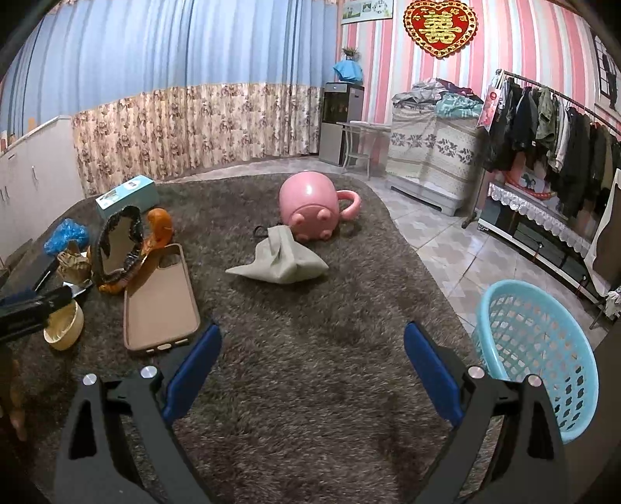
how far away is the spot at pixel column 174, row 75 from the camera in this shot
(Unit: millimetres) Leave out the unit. 1447
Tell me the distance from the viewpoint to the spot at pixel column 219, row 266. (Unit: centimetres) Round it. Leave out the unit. 24
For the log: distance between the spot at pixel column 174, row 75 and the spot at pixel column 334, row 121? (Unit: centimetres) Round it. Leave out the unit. 184
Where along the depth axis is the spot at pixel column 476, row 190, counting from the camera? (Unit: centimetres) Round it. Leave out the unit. 164
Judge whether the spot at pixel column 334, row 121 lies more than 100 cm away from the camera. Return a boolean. true
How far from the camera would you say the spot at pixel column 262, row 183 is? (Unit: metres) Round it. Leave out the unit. 0.42
